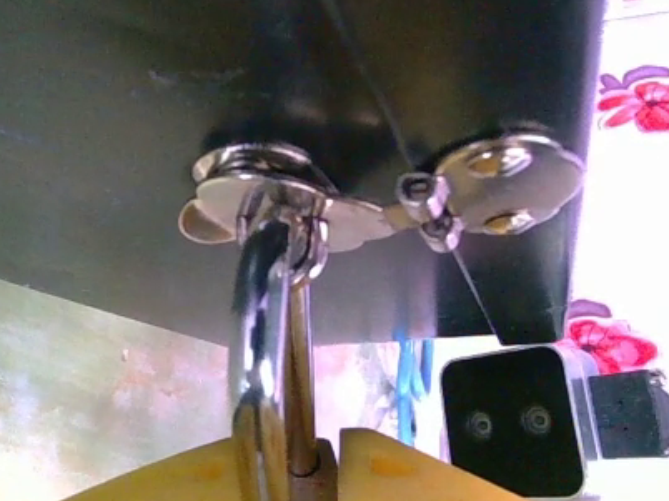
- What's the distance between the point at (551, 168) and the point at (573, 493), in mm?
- About 146 millimetres.
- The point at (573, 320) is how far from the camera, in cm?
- About 67.6 centimetres.
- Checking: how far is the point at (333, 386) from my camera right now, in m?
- About 0.305 metres.
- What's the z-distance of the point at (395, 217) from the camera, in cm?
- About 7.5 centimetres.
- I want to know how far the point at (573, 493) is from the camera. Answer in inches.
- About 7.2 inches.
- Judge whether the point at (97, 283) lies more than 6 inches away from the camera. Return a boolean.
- False
